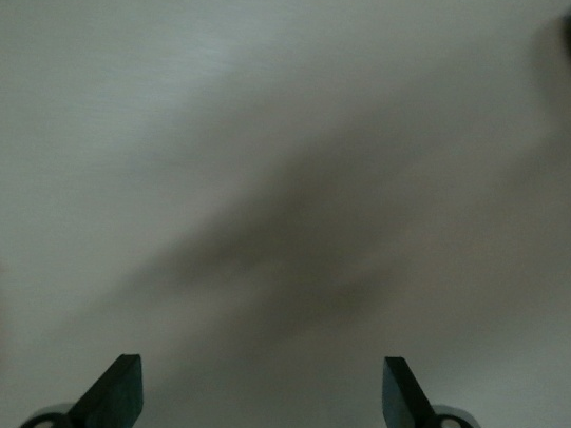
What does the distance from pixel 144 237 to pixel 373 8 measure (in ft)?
0.598

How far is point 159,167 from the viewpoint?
23.1 centimetres

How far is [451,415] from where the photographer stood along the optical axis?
10.9 cm

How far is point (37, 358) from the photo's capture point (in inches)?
10.07

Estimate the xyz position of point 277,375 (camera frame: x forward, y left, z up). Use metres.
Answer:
(0.277, 0.006, -0.110)

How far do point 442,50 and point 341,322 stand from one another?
17.8 cm

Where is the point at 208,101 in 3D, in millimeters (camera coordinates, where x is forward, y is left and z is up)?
(224, 42, 62)

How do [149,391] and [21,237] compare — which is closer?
[21,237]

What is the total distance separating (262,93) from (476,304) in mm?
200

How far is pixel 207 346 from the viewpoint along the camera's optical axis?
0.265 meters

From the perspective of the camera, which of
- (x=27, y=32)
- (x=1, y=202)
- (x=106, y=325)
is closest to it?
(x=27, y=32)

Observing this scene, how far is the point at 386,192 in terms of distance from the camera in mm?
249

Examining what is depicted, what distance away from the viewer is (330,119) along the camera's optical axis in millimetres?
233

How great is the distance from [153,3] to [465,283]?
0.826 ft

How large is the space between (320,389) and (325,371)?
15 millimetres

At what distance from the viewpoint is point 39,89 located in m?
0.214

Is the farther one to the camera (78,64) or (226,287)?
(226,287)

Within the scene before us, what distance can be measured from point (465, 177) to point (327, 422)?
194mm

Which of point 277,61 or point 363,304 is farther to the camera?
point 363,304

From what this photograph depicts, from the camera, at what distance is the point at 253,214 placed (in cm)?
24.4

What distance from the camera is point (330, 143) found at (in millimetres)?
237

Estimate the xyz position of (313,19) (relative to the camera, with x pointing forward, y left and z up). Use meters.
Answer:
(0.217, -0.015, 0.104)

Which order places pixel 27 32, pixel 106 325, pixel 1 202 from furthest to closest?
pixel 106 325 → pixel 1 202 → pixel 27 32
